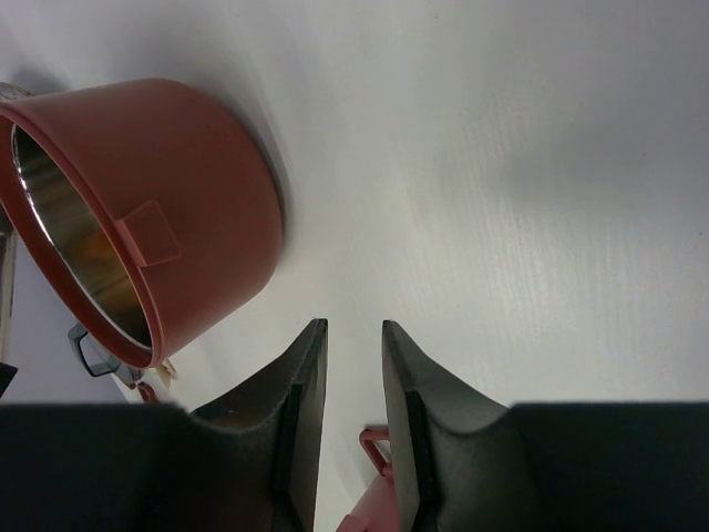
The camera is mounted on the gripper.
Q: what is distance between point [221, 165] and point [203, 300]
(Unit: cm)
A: 6.6 centimeters or so.
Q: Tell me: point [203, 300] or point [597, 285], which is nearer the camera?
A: That would be point [597, 285].
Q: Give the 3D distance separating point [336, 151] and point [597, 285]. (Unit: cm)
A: The distance is about 12.6 centimeters.
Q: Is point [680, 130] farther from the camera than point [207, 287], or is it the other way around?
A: That would be point [207, 287].
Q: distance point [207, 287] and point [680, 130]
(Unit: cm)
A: About 19.2 centimeters.
